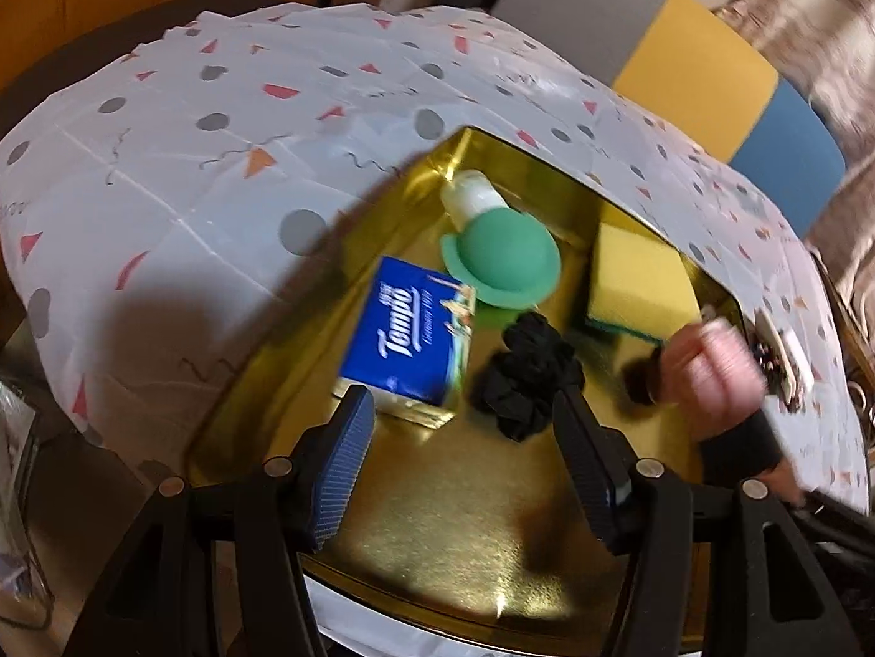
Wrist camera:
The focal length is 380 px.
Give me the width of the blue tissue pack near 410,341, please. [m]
0.051 m or so.
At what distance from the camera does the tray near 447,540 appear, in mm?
Its depth is about 146 mm.
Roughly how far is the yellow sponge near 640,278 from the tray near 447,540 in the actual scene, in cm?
It's about 18.7 cm.
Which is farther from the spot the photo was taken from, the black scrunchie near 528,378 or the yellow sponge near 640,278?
The yellow sponge is farther.
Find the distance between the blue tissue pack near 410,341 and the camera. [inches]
Roughly 6.6 in.
